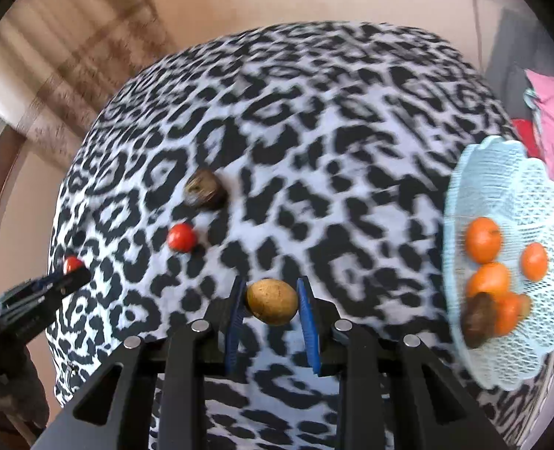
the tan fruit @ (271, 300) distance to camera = 4.2 inches
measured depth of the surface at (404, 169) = 7.2 inches
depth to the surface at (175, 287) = 7.7 inches
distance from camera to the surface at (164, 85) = 12.0 inches
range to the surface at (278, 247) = 7.4 inches
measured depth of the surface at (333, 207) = 7.4 inches
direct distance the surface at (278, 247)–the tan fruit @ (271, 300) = 3.3 inches
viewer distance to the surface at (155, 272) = 8.0 inches
